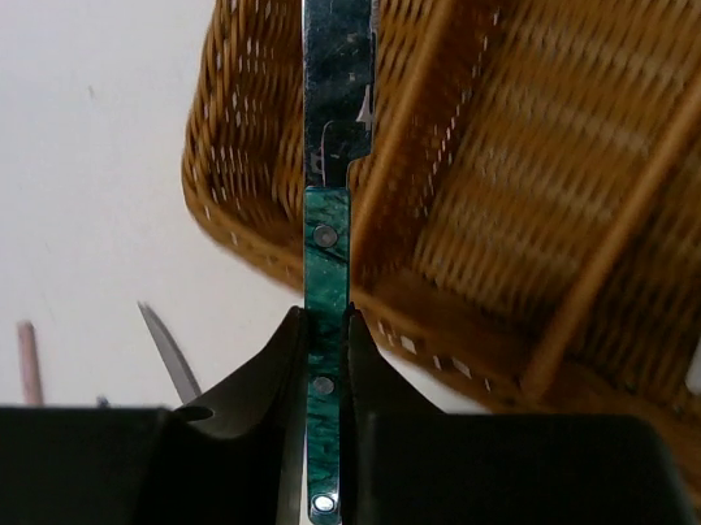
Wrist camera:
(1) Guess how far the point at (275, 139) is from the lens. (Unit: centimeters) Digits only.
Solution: 27.7
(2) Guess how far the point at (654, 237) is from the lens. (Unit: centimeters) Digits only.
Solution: 20.5
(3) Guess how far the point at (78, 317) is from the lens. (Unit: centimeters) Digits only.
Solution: 41.3
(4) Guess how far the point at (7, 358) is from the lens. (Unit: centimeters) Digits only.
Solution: 47.7
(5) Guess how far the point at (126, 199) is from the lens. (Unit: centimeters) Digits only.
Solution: 36.4
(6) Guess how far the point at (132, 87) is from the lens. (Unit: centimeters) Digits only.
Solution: 34.5
